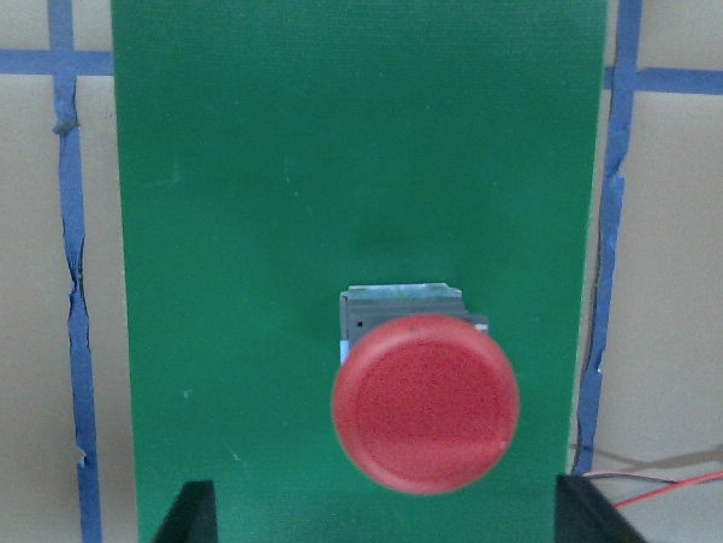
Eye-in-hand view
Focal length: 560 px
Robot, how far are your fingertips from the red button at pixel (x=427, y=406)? Around 3.9cm to the red button at pixel (x=427, y=406).
